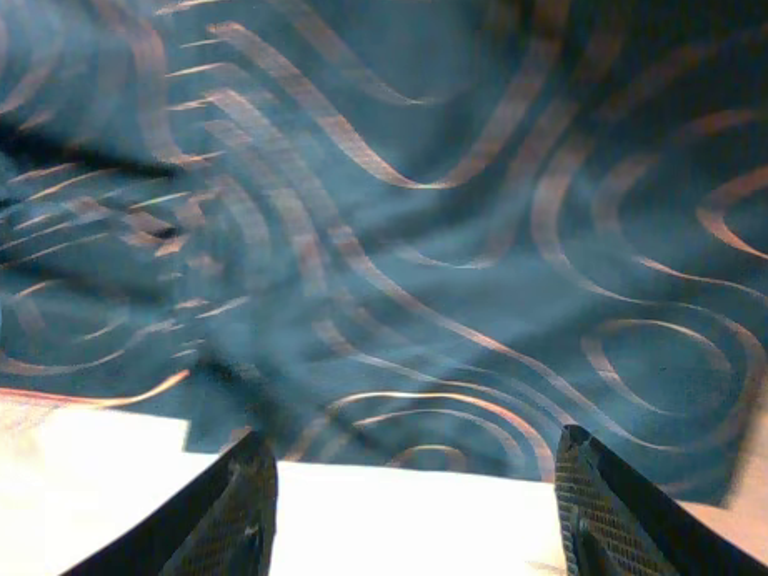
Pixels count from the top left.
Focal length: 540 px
left-right and up-down from the tool axis to the black garment located at (387, 218)	left: 9 millimeters and up: 14 millimeters
remaining end effector advance to the black garment located at (387, 218)	98 millimeters
